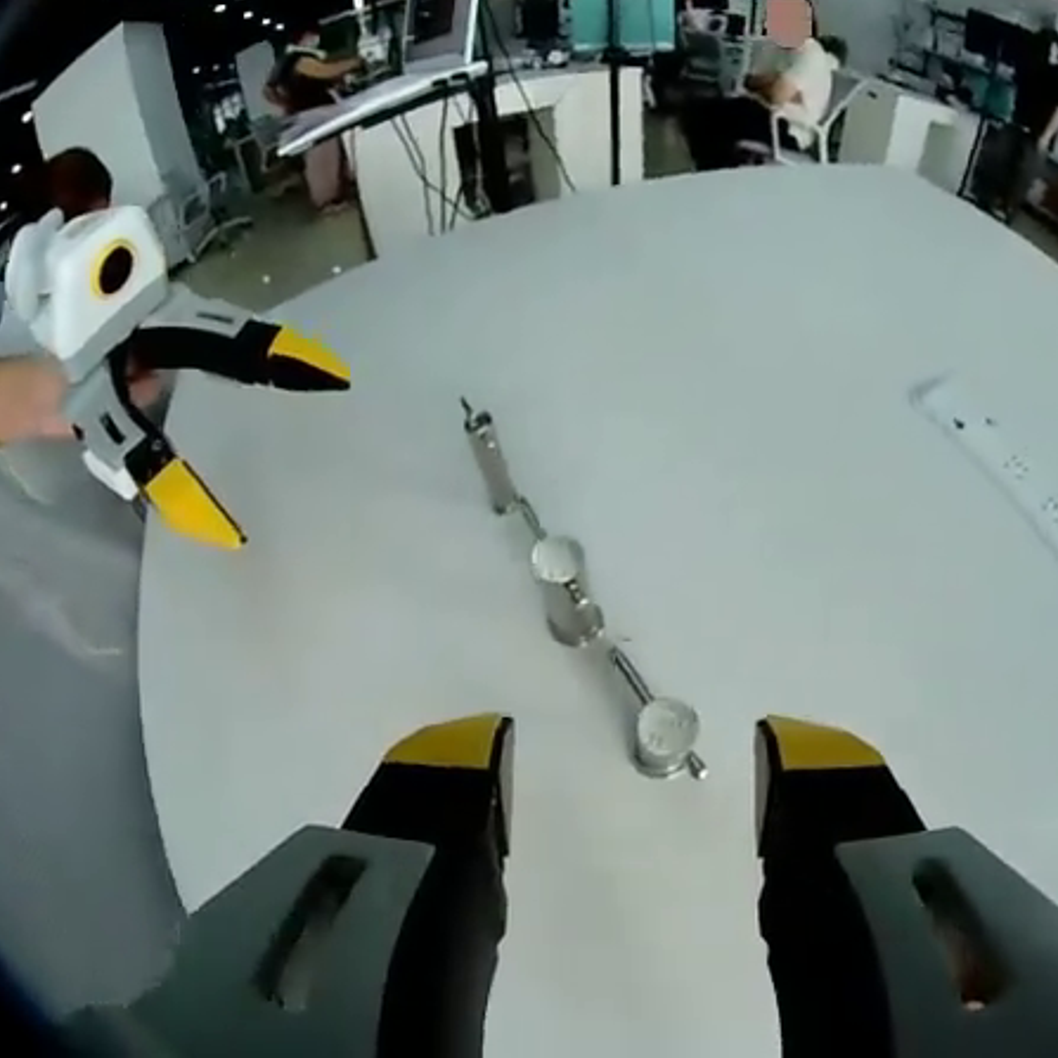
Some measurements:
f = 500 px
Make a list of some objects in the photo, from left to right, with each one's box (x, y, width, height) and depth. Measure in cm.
1. white desk: [346, 66, 298, 192]; 149.8 cm
2. white office chair: [738, 78, 133, 88]; 182.2 cm
3. white desk: [838, 80, 142, 112]; 206.5 cm

